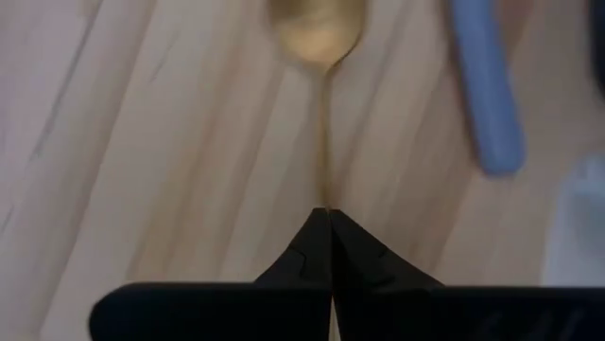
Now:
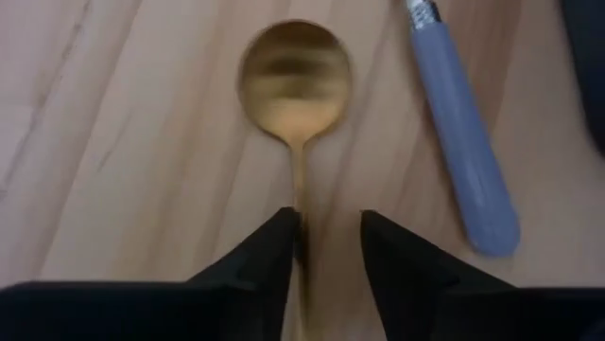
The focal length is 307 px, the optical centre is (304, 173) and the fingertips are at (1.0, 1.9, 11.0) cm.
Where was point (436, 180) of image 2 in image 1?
[454, 106]
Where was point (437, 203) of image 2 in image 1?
[453, 129]
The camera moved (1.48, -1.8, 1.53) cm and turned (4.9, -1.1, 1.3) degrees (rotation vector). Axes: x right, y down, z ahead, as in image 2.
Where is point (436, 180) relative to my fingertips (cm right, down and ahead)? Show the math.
Same point in image 1: (454, 106)
Lens distortion: small
Without the rotation = (454, 106) rotated by (-4.9, 1.1, -1.3) degrees = (458, 129)
Shift in y = 129 - 180 = -51 px
Pixels from centre = 129 - 173 = -44 px
Depth = (focal length * move down - pixels from centre * move ahead) / shift = (307 * (-1.8) - (-44) * 1.53) / (-51) = (-552.6 - (-67.32)) / (-51) = -485.28 / (-51) = 9.5 cm
Right of the camera = (x - centre x) * depth / focal length = (436 - 304) * 9.5 / 307 = 4.1 cm
Down from the camera = (y - centre y) * depth / focal length = (180 - 173) * 9.5 / 307 = 0.2 cm
Offset = (right, down, depth) - fingertips = (4.1, 0.2, 9.5) - (1.0, 1.9, 11.0) = (3.1, -1.7, -1.5) cm
Is that point where the fingertips would close? no
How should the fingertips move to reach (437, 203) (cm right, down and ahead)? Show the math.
Same point in image 1: (453, 129)
Lens distortion: small
Without the rotation = (453, 129) rotated by (-4.9, 1.1, -1.3) degrees = (458, 152)
Shift in y = 152 - 203 = -51 px
Pixels from centre = 152 - 173 = -21 px
Depth = (focal length * move down - pixels from centre * move ahead) / shift = (307 * (-1.8) - (-21) * 1.53) / (-51) = (-552.6 - (-32.13)) / (-51) = -520.47 / (-51) = 10.2 cm
Right of the camera = (x - centre x) * depth / focal length = (437 - 304) * 10.2 / 307 = 4.4 cm
Down from the camera = (y - centre y) * depth / focal length = (203 - 173) * 10.2 / 307 = 1.0 cm
Offset = (right, down, depth) - fingertips = (4.4, 1.0, 10.2) - (1.0, 1.9, 11.0) = (3.4, -0.9, -0.8) cm
Is that point where the fingertips would close? maybe
